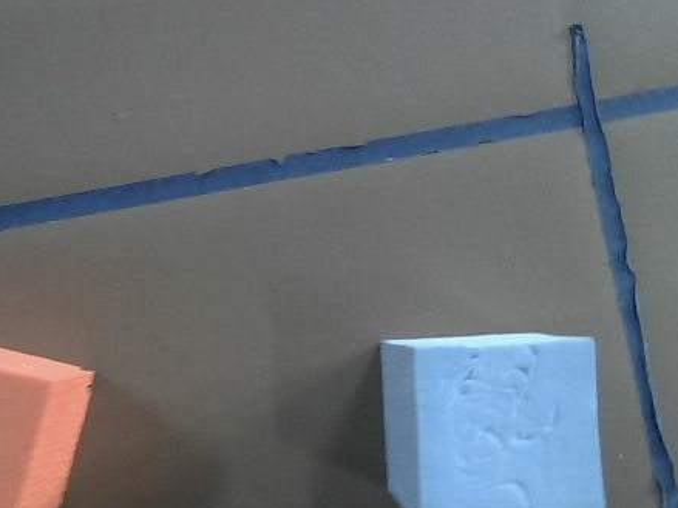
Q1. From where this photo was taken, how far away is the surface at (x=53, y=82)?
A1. I'd say 282 mm.

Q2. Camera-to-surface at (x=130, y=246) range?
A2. About 280 mm from the camera.

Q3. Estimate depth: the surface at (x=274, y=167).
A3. Close to 291 mm.

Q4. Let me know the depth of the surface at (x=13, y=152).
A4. 277 mm, roughly.

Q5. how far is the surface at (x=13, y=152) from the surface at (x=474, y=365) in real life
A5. The distance is about 193 mm.

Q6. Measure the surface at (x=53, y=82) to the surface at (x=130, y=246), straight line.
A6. I'd say 73 mm.

